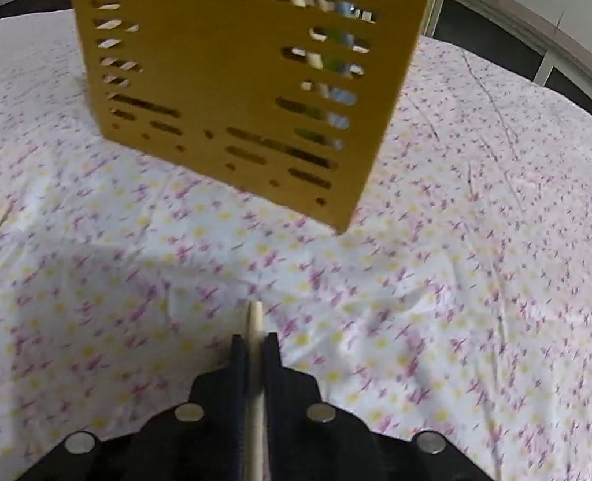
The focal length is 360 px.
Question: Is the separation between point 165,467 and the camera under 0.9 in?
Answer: No.

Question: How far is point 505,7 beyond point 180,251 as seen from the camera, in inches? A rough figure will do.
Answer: 26

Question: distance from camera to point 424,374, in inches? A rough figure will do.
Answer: 5

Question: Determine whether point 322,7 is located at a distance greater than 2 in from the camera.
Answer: Yes.

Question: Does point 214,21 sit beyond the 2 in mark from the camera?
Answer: Yes.

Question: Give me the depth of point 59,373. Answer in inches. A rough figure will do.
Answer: 4

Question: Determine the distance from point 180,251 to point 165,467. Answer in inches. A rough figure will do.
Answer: 4

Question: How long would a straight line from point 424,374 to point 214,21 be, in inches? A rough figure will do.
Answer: 6

